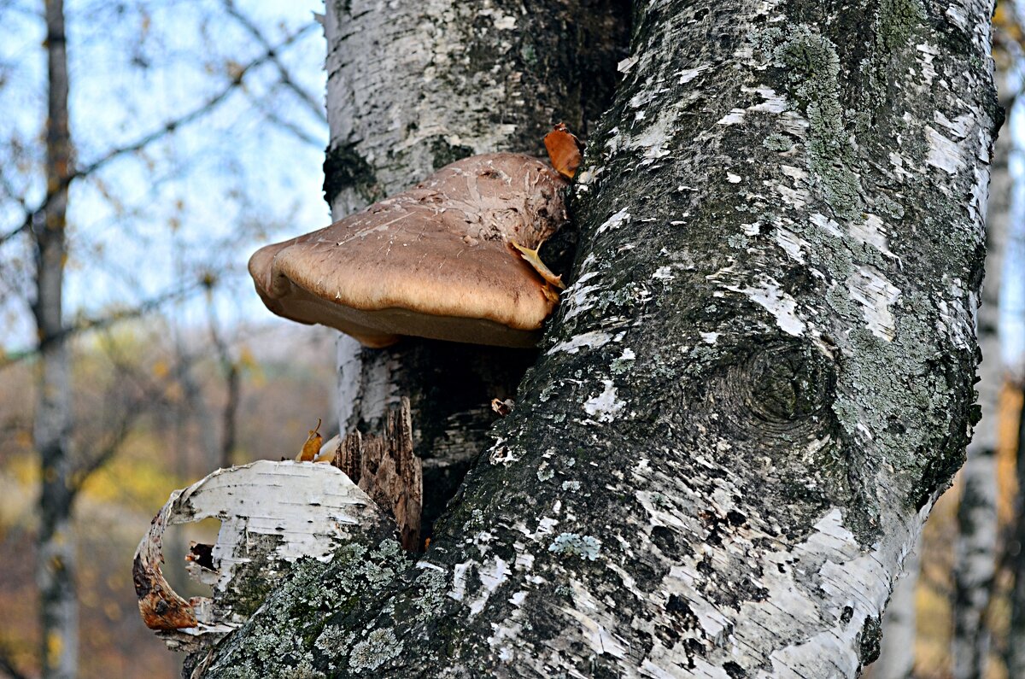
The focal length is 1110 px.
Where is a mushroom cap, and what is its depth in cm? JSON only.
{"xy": [427, 258], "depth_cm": 57.6}
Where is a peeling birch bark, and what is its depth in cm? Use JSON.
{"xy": [247, 542], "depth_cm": 54.9}
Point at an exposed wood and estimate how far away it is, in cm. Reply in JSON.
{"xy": [389, 471], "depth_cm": 58.5}
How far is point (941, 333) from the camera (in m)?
0.501
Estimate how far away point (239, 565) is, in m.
0.548
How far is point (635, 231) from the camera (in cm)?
52.4
